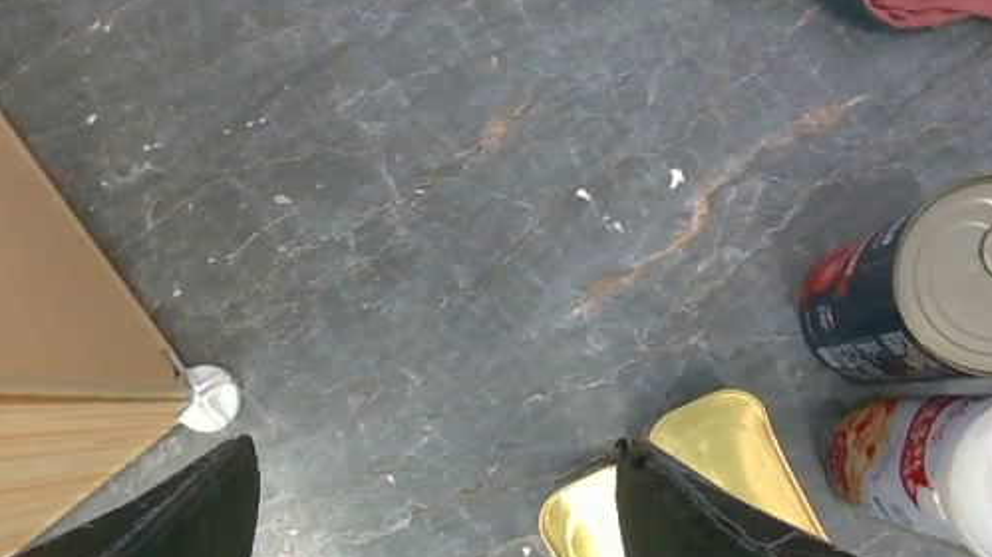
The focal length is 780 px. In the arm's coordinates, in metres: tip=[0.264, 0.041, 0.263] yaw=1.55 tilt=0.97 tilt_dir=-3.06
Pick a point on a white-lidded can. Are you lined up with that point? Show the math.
White-lidded can: at (967, 470)
Spot straight below the gripper: (504, 448)
Gap right in the image ≈ 0.164 m
Gap up in the image ≈ -0.006 m
Image right, in the arm's axes = (cos(yaw), sin(yaw)) = (cos(1.55), sin(1.55)) = (0.021, 1.000)
Image up, in the arm's axes = (-sin(yaw), cos(yaw)) = (-1.000, 0.021)
Move = gap right × image right + gap up × image up = 0.164 × (0.021, 1.000) + (-0.006) × (-1.000, 0.021) = (0.009, 0.164) m
New position = tip + move = (0.264, 0.041) + (0.009, 0.164) = (0.273, 0.205) m
Distance to move = √(0.009² + 0.164²) = 0.164 m
Lined up (within 0.02 m)? 0.164 ≥ 0.02, so no
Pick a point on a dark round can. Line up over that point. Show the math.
Dark round can: at (967, 287)
Spot straight below the gripper: (504, 448)
Gap right in the image ≈ 0.174 m
Gap up in the image ≈ 0.061 m
Image right, in the arm's axes = (cos(yaw), sin(yaw)) = (cos(1.55), sin(1.55)) = (0.021, 1.000)
Image up, in the arm's axes = (-sin(yaw), cos(yaw)) = (-1.000, 0.021)
Move = gap right × image right + gap up × image up = 0.174 × (0.021, 1.000) + 0.061 × (-1.000, 0.021) = (-0.057, 0.175) m
New position = tip + move = (0.264, 0.041) + (-0.057, 0.175) = (0.207, 0.216) m
Distance to move = √((-0.057)² + 0.175²) = 0.184 m
Lined up before the move (within 0.02 m)? 0.184 ≥ 0.02, so no
